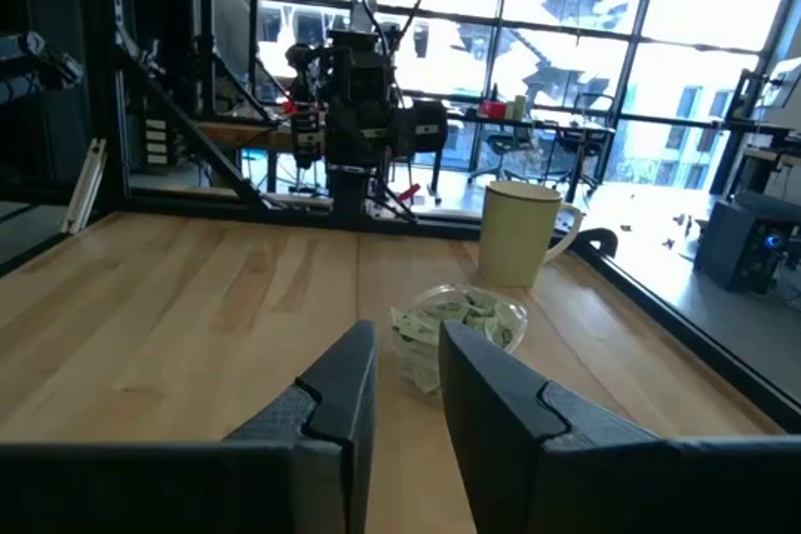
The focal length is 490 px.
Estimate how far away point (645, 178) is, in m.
4.648
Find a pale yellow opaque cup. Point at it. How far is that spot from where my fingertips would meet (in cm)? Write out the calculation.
Where the fingertips would meet: at (419, 347), depth ≈ 10.9 cm
Pale yellow opaque cup: at (525, 206), depth ≈ 56.6 cm
Ahead = object depth - fingertip depth = 56.6 - 10.9 = 45.7 cm
Right of the fingertips ≈ 16.8 cm
Down from the fingertips ≈ -8.6 cm
Distance = sqrt(ahead^2 + right^2 + down^2) = sqrt(45.7^2 + 16.8^2 + (-8.6)^2) = 49.4 cm
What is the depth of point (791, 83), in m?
3.283
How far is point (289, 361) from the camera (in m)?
0.412
